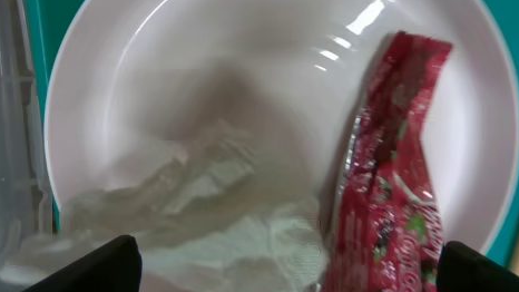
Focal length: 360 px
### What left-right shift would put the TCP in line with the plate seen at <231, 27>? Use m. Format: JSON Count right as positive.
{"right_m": -0.024}

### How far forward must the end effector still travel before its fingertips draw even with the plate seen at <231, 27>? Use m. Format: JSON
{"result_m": 0.082}

